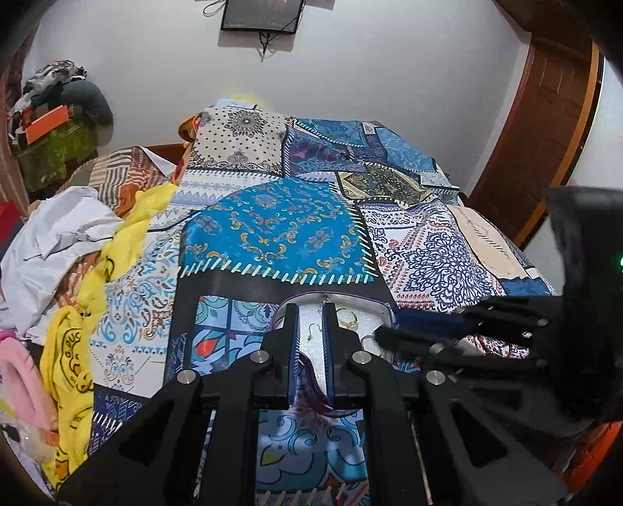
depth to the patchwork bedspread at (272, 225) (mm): 287
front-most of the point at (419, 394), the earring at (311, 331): point at (419, 394)
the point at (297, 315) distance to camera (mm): 110
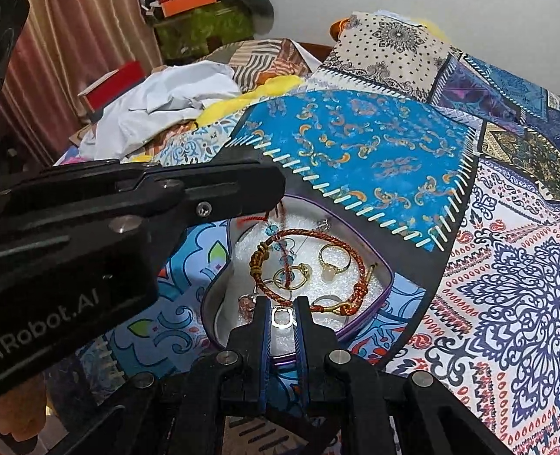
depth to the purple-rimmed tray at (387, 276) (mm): 130
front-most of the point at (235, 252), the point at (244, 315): point at (244, 315)
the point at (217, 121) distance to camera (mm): 264
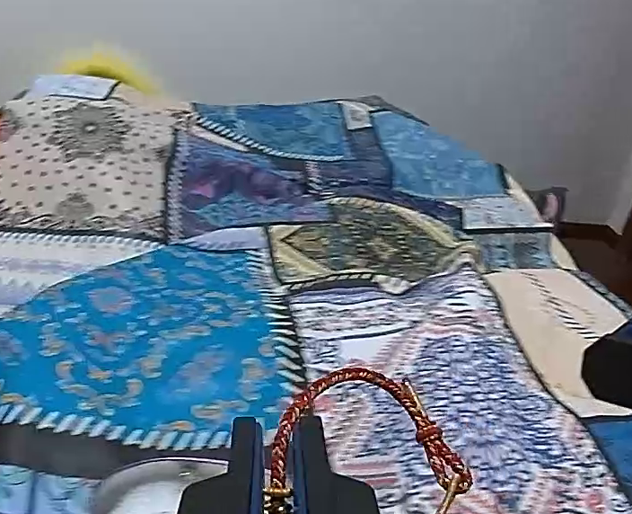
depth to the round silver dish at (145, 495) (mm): 240
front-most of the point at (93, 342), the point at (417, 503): point at (417, 503)
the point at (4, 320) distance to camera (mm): 326
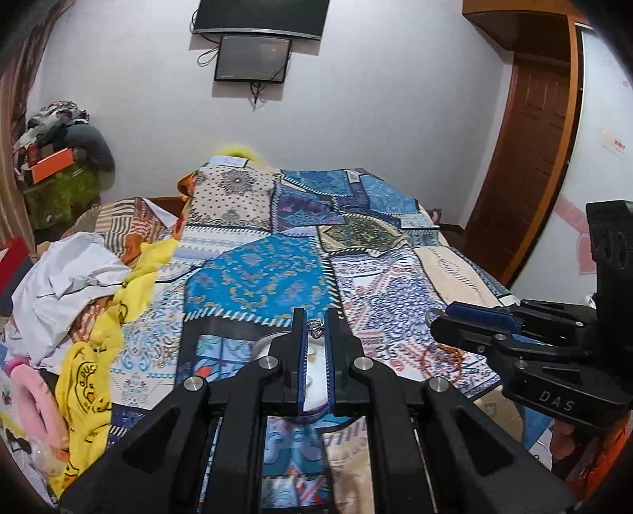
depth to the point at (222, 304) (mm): 291
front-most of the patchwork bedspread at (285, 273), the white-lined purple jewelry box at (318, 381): white-lined purple jewelry box
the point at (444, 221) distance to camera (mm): 2115
